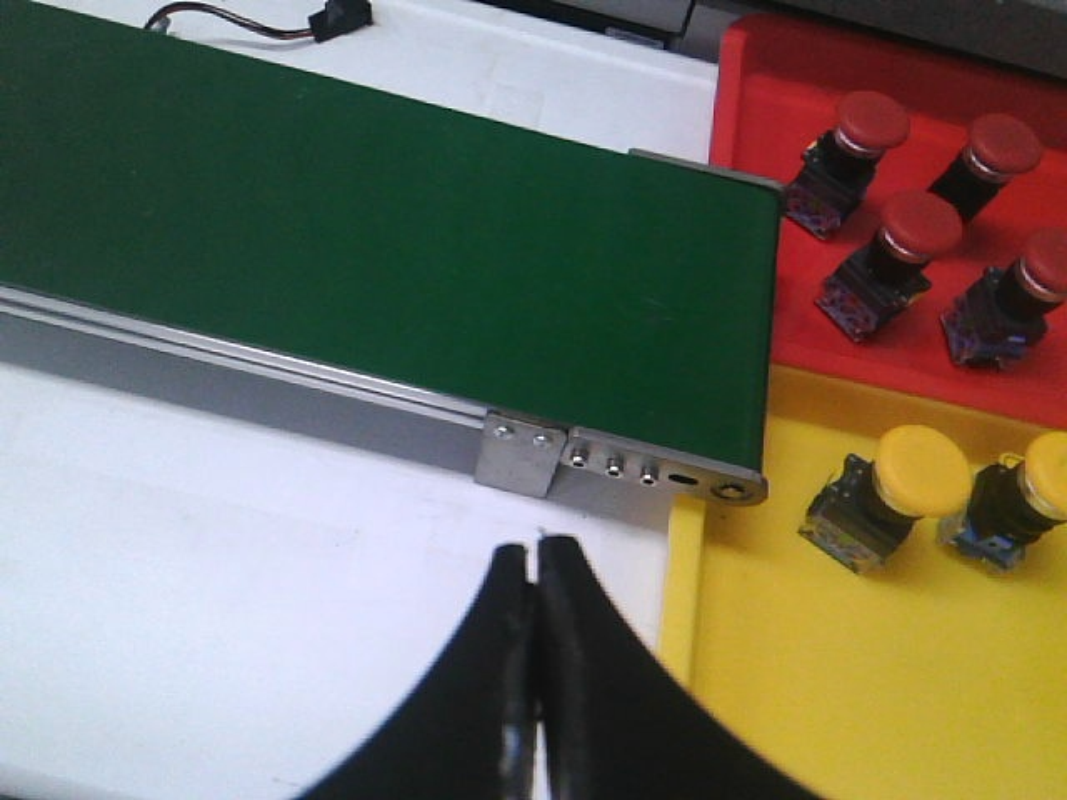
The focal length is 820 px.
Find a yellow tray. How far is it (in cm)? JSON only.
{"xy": [906, 682], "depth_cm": 35.4}
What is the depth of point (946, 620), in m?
0.370
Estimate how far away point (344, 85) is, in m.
0.391
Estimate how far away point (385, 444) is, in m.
0.383
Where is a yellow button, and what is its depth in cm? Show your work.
Position in the image: (921, 467)
Edge pixels: (874, 470), (969, 470)
Apparent span = 969 − 874 = 95 px
Physical span ≈ 3.6 cm
Distance = focal length × physical span / apparent span = 820 × 3.6 / 95 = 31.1 cm
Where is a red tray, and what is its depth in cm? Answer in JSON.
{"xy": [787, 70], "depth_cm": 52.7}
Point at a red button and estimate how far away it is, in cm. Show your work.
Position in the image: (872, 120)
Edge pixels: (839, 120), (907, 120)
Apparent span = 907 − 839 = 68 px
Physical span ≈ 3.5 cm
Distance = focal length × physical span / apparent span = 820 × 3.5 / 68 = 42.2 cm
